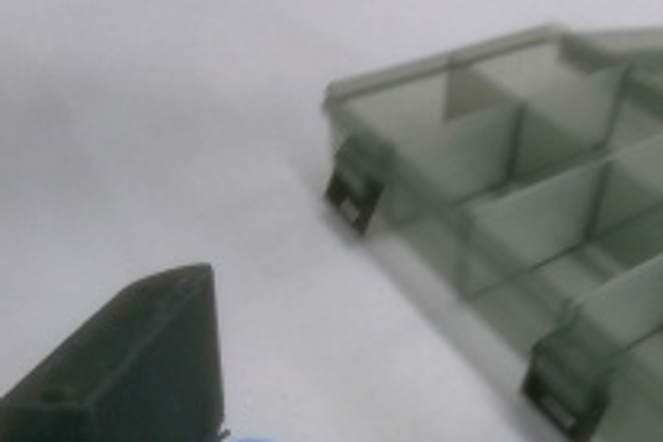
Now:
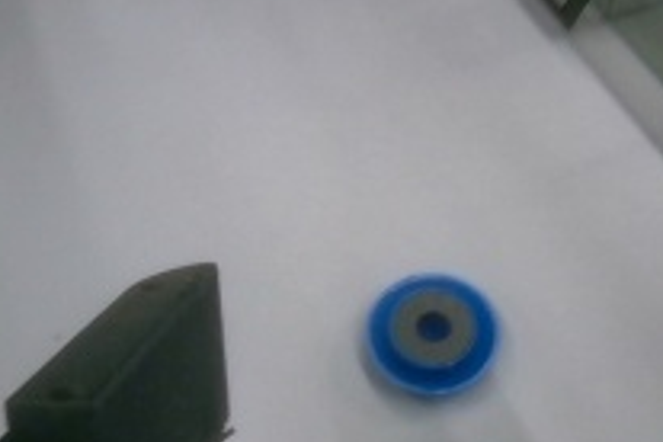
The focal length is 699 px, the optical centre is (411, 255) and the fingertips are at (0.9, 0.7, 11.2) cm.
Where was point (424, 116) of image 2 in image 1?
[243, 315]
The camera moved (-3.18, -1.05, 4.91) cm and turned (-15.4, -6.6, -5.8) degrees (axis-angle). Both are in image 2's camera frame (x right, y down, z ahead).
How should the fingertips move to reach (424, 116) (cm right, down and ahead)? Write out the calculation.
Match in image 1: (243, 315)
Lens distortion: small
Corrected for the turn = (243, 315) rotated by (15.4, 6.6, 5.8) degrees = (329, 113)
Disparity in x = 329 - 424 = -95 px
Pixels from centre = 329 - 411 = -82 px
Depth = (focal length * move right - pixels from centre * move ahead) / disparity = (699 * (-3.18) - (-82) * 4.91) / (-95) = (-2222.82 - (-402.62)) / (-95) = -1820.2 / (-95) = 19.2 cm
Right of the camera = (x - centre x) * depth / focal length = (424 - 411) * 19.2 / 699 = 0.4 cm
Down from the camera = (y - centre y) * depth / focal length = (116 - 255) * 19.2 / 699 = -3.8 cm
From the fingertips = (right, down, depth) - fingertips = (0.4, -3.8, 19.2) - (0.9, 0.7, 11.2) = (-0.5, -4.5, 8.0) cm
Between the fingers? no
